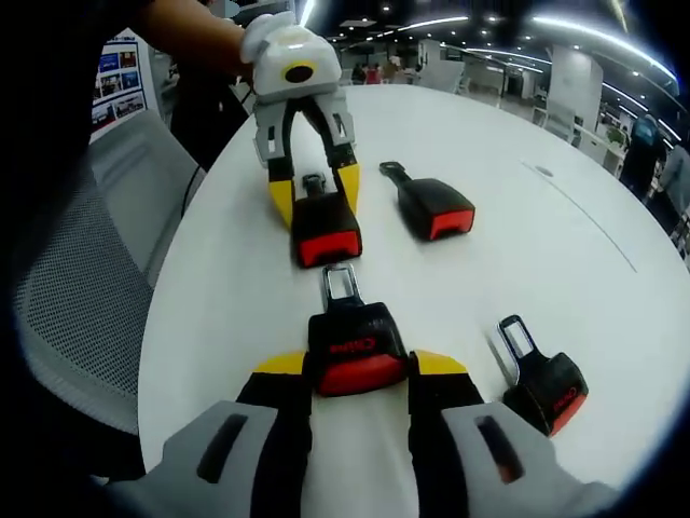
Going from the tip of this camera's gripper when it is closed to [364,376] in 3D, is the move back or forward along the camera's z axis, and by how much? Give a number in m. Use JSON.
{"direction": "back", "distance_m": 0.026}

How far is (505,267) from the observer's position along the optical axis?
0.546ft

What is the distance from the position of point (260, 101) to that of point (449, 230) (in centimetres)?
20.2

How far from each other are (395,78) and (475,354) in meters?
4.722

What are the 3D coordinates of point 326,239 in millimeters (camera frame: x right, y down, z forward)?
(-17, -13, 161)

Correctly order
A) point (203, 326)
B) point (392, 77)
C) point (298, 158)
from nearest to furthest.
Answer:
point (203, 326), point (298, 158), point (392, 77)

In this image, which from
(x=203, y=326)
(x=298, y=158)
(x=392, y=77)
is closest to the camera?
(x=203, y=326)

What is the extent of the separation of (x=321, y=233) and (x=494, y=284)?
0.141m

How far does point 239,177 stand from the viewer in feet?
1.020

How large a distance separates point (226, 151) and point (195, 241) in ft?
1.082

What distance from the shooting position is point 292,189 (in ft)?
0.628

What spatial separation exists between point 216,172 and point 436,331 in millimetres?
419

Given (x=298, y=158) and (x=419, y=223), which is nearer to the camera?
(x=419, y=223)

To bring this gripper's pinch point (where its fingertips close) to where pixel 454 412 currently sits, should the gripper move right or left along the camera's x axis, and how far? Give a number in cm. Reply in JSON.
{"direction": "right", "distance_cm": 2.9}

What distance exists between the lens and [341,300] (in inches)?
5.86

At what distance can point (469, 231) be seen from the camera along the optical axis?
0.190 m

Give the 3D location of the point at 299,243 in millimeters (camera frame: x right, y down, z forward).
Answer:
(-37, -10, 162)

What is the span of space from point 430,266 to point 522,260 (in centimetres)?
9.8

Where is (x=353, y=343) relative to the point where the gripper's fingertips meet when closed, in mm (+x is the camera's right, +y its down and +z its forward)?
(-3, -18, -17)

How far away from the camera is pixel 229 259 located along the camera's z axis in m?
0.188

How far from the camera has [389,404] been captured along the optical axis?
10.6 centimetres

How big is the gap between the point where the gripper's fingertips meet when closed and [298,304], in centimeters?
5.7

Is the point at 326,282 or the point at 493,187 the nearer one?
the point at 326,282

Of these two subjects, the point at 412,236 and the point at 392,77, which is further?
the point at 392,77

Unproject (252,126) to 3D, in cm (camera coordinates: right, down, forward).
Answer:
(-29.9, -39.9, 57.2)

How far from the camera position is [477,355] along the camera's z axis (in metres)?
0.119

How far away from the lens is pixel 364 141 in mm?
375
